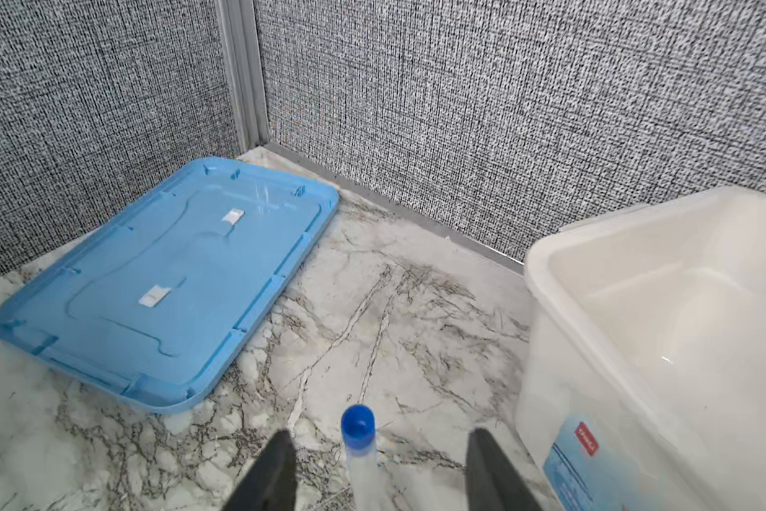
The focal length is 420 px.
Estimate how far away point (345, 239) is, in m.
0.532
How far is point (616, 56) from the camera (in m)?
0.389
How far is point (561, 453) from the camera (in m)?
0.284
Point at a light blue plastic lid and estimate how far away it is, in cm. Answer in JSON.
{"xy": [142, 313], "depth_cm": 42.5}
